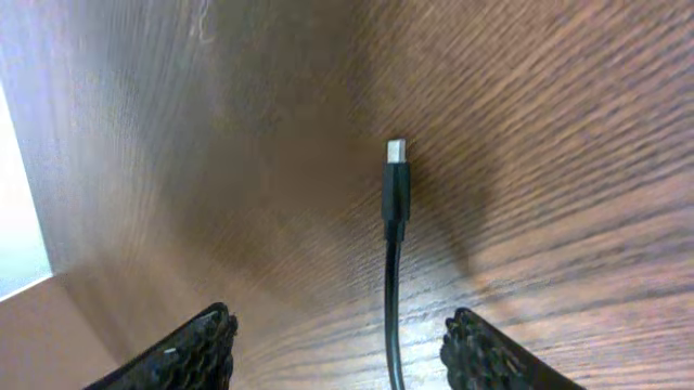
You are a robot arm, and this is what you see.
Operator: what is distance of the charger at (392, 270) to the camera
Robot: 128 millimeters
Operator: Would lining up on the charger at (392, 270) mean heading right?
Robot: Yes
